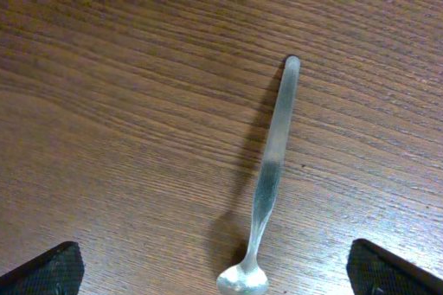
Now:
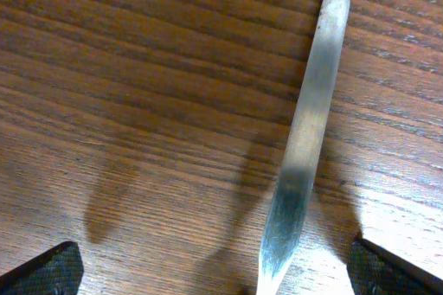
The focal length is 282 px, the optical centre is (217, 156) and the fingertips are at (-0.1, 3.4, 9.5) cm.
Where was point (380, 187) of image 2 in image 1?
[327, 169]
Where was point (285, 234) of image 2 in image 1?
[267, 193]
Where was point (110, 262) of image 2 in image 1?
[152, 221]
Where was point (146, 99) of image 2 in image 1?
[187, 112]
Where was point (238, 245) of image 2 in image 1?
[239, 208]
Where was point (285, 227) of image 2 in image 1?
[266, 188]
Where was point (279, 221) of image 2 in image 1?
[262, 185]
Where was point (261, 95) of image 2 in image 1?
[253, 111]
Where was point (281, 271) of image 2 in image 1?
[265, 219]
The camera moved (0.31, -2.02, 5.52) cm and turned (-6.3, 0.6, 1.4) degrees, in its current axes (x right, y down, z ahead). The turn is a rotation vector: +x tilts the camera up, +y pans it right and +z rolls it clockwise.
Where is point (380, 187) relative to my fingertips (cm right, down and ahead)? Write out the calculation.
In image 1: (327, 169)
Lens distortion: small
Without the rotation = (327, 169) rotated by (6.3, -0.6, -1.4) degrees = (324, 135)
Shift in x = 324 - 380 = -56 px
Pixels from centre = 324 - 217 = 107 px
Depth = (focal length * move right - pixels from centre * move ahead) / shift = (282 * 0.31 - 107 * 5.52) / (-56) = (87.42 - 590.64) / (-56) = -503.22 / (-56) = 9.0 cm
Right of the camera = (x - centre x) * depth / focal length = (380 - 217) * 9.0 / 282 = 5.2 cm
Down from the camera = (y - centre y) * depth / focal length = (187 - 156) * 9.0 / 282 = 1.0 cm
Offset = (right, down, depth) - fingertips = (5.2, 1.0, 9.0) - (-0.1, 3.4, 9.5) = (5.3, -2.4, -0.5) cm
Between the fingers? no
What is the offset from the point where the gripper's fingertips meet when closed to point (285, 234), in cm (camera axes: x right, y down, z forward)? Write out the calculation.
In image 1: (267, 193)
Lens distortion: small
Without the rotation = (267, 193) rotated by (6.3, -0.6, -1.4) degrees = (264, 161)
Shift in y = 161 - 234 = -73 px
Pixels from centre = 161 - 156 = 5 px
Depth = (focal length * move down - pixels from centre * move ahead) / shift = (282 * (-2.02) - 5 * 5.52) / (-73) = (-569.64 - 27.6) / (-73) = -597.24 / (-73) = 8.2 cm
Right of the camera = (x - centre x) * depth / focal length = (285 - 217) * 8.2 / 282 = 2.0 cm
Down from the camera = (y - centre y) * depth / focal length = (234 - 156) * 8.2 / 282 = 2.3 cm
Offset = (right, down, depth) - fingertips = (2.0, 2.3, 8.2) - (-0.1, 3.4, 9.5) = (2.1, -1.1, -1.3) cm
Between the fingers? maybe
